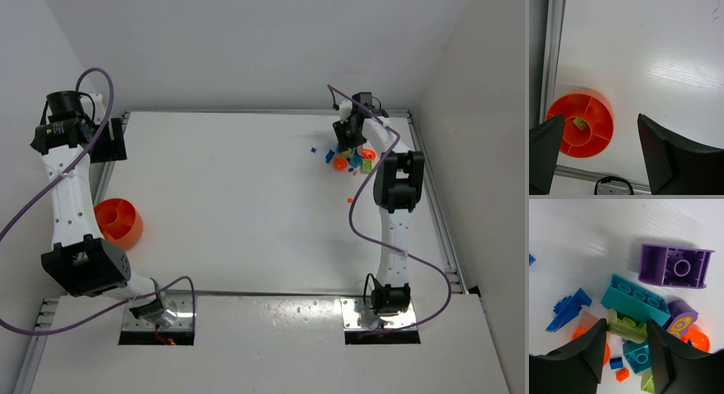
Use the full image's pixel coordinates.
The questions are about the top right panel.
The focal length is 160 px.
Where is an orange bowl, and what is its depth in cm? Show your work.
Pixel: (606, 117)
Edge pixels: (568, 94), (595, 155)
Size in the image = sqrt((595 - 568)**2 + (155 - 94)**2) = 67 px
Physical size ~ 16.3 cm
Depth = focal length * physical size / size in the image = 160 * 16.3 / 67 = 38.9 cm
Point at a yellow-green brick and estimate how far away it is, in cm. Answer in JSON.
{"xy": [580, 123], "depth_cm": 37.3}
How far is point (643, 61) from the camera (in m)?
0.395
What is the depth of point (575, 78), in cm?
41.3
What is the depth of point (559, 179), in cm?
46.7
